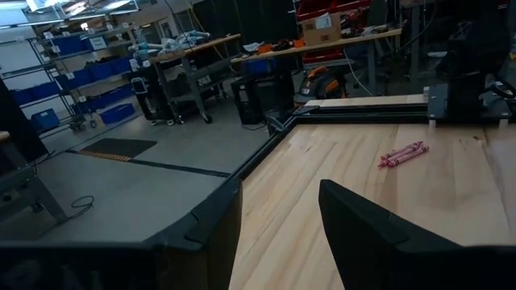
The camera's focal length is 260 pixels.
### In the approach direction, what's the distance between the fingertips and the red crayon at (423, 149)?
33.5 cm

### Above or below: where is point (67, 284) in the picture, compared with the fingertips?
Below

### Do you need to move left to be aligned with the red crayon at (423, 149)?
No

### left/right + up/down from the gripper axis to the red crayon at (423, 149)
27.9 cm to the right / 10.5 cm down

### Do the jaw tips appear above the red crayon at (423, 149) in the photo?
No

